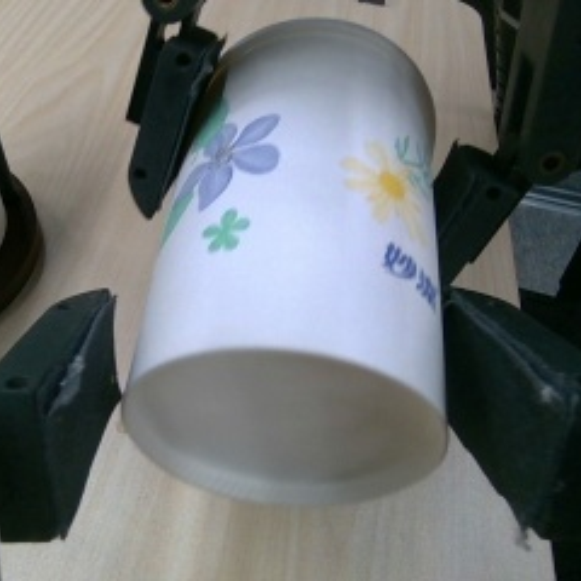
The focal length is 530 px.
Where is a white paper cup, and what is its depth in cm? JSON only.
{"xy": [284, 393], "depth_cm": 7.9}
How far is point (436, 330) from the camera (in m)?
0.09
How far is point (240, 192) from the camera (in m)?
0.09
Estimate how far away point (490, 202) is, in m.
0.11
